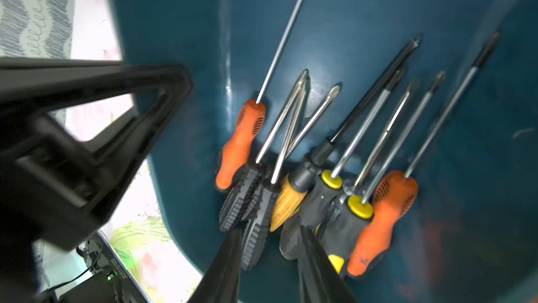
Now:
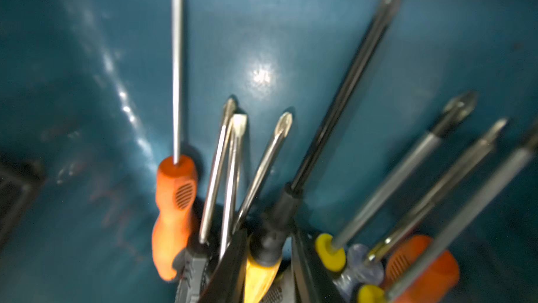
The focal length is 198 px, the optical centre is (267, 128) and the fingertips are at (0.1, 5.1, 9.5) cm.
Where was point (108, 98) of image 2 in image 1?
[221, 57]
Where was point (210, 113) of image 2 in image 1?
[283, 81]
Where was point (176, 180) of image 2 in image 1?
[258, 112]
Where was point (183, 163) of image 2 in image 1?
[261, 105]
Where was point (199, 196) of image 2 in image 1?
[260, 136]
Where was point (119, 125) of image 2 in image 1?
[220, 76]
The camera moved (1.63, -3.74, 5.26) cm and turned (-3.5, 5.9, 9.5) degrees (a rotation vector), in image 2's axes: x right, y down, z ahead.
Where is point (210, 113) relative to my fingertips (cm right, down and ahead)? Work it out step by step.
In image 1: (283, 81)
Lens distortion: small, but non-square pixels can throw off triangulation
Depth: about 8.3 cm
Right of the camera = (x - centre x) * depth / focal length = (210 - 267) * 8.3 / 198 = -2.4 cm
Down from the camera = (y - centre y) * depth / focal length = (113 - 128) * 8.3 / 198 = -0.6 cm
Offset = (right, down, depth) - fingertips = (-2.4, -0.6, 8.3) - (0.1, 5.1, 9.5) = (-2.5, -5.7, -1.2) cm
Would the fingertips close on that exact spot? no
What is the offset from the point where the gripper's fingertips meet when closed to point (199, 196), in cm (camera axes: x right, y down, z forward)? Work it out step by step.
In image 1: (260, 136)
Lens distortion: small
Without the rotation = (260, 136) rotated by (3.5, -5.9, -9.5) degrees = (240, 127)
Disparity in y = 127 - 196 = -69 px
Pixels from centre = 127 - 128 = -1 px
Depth = (focal length * move down - pixels from centre * move ahead) / disparity = (198 * (-3.74) - (-1) * 5.26) / (-69) = (-740.52 - (-5.26)) / (-69) = -735.26 / (-69) = 10.7 cm
Right of the camera: about -3.7 cm
Down from the camera: about 3.4 cm
Offset = (right, down, depth) - fingertips = (-3.7, 3.4, 10.7) - (0.1, 5.1, 9.5) = (-3.8, -1.7, 1.2) cm
Would the fingertips close on that exact spot? no
